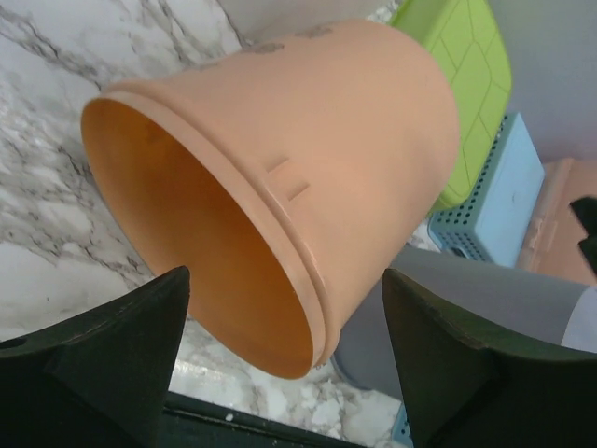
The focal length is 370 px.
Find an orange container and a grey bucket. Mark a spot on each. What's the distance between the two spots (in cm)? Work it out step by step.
Orange container: pixel (278, 170), depth ~ 18.0 cm
Grey bucket: pixel (532, 303), depth ~ 38.0 cm
Difference across the image ~ 27.5 cm
Depth difference = 38.0 - 18.0 = 20.0 cm
Straight-line distance = sqrt(difference across the image**2 + depth difference**2) = sqrt(27.5**2 + 20.0**2) = 34.0 cm
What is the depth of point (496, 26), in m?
0.605
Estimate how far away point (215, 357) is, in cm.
41.7
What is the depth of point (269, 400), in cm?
46.9
